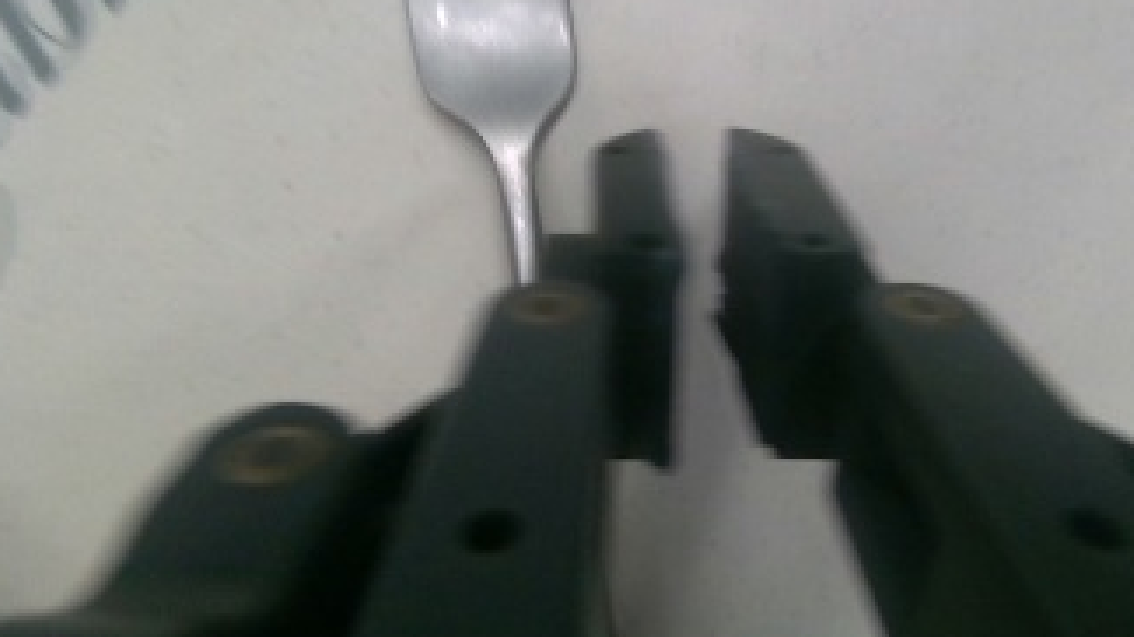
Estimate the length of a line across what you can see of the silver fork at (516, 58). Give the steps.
Actual span ≈ 2.2 cm
Edges: (422, 71), (571, 52)
Apparent span = sqrt((571 - 422)^2 + (71 - 52)^2) = 150 px
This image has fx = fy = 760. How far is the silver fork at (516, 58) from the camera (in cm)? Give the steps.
Distance = focal length * actual span / apparent span = 760 * 2.2 / 150 = 11.1 cm
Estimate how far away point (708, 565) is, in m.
0.118
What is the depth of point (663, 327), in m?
0.086
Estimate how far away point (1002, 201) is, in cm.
13.0
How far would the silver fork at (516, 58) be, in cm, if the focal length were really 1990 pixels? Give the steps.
Distance = focal length * actual span / apparent span = 1990 * 2.2 / 150 = 29.2 cm
